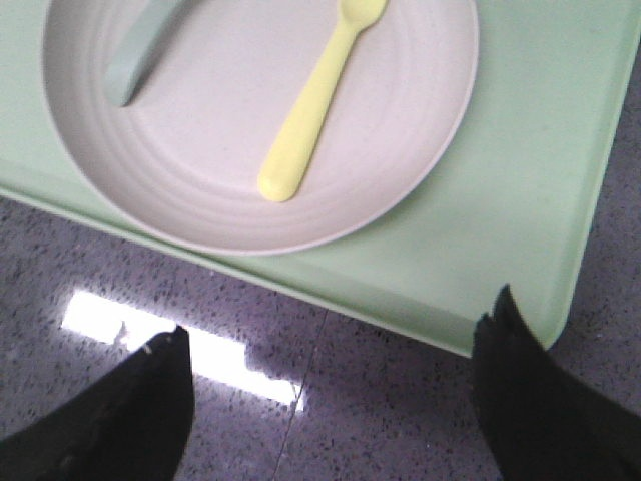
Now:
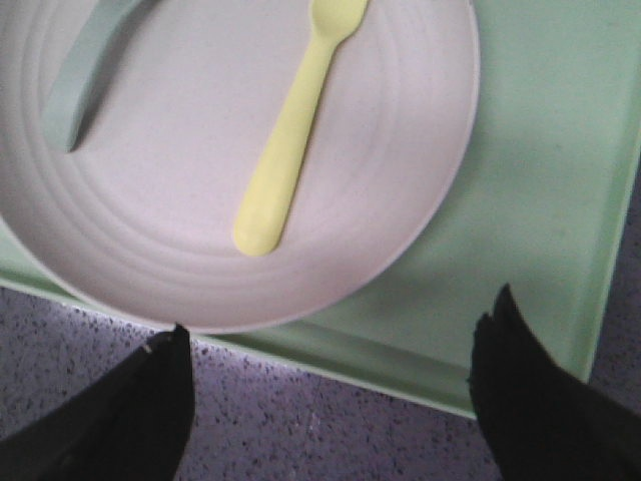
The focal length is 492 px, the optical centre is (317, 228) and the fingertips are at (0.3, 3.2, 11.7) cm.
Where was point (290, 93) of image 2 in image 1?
[316, 68]
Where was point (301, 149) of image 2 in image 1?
[322, 116]
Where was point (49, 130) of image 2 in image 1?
[109, 88]
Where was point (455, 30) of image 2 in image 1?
[459, 21]
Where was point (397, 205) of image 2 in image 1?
[402, 163]
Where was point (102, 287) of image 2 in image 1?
[143, 213]
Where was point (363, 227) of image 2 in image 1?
[370, 183]
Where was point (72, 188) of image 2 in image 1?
[123, 136]
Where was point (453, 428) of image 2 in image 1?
[442, 369]
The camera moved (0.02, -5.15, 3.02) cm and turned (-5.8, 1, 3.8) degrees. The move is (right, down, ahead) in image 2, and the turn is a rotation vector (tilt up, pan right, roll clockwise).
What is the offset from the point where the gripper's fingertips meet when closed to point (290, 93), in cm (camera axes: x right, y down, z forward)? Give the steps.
Match in image 1: (316, 68)
Lens distortion: small
Without the rotation = (316, 68) rotated by (5.8, -1, -3.8) degrees = (294, 12)
Shift in y = 12 - 93 = -81 px
Pixels from centre = 12 - 228 = -216 px
Depth = (focal length * move down - pixels from centre * move ahead) / shift = (492 * (-5.15) - (-216) * 3.02) / (-81) = (-2533.8 - (-652.32)) / (-81) = -1881.48 / (-81) = 23.2 cm
Right of the camera = (x - centre x) * depth / focal length = (290 - 317) * 23.2 / 492 = -1.3 cm
Down from the camera = (y - centre y) * depth / focal length = (93 - 228) * 23.2 / 492 = -6.4 cm
Offset = (right, down, depth) - fingertips = (-1.3, -6.4, 23.2) - (0.3, 3.2, 11.7) = (-1.6, -9.6, 11.5) cm
Between the fingers? no
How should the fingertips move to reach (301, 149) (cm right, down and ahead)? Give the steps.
Match in image 1: (322, 116)
Lens distortion: small
Without the rotation = (322, 116) rotated by (5.8, -1, -3.8) degrees = (304, 62)
Shift in y = 62 - 149 = -87 px
Pixels from centre = 62 - 228 = -166 px
Depth = (focal length * move down - pixels from centre * move ahead) / shift = (492 * (-5.15) - (-166) * 3.02) / (-87) = (-2533.8 - (-501.32)) / (-87) = -2032.48 / (-87) = 23.4 cm
Right of the camera = (x - centre x) * depth / focal length = (301 - 317) * 23.4 / 492 = -0.8 cm
Down from the camera = (y - centre y) * depth / focal length = (149 - 228) * 23.4 / 492 = -3.8 cm
Offset = (right, down, depth) - fingertips = (-0.8, -3.8, 23.4) - (0.3, 3.2, 11.7) = (-1.1, -7.0, 11.7) cm
Between the fingers? no
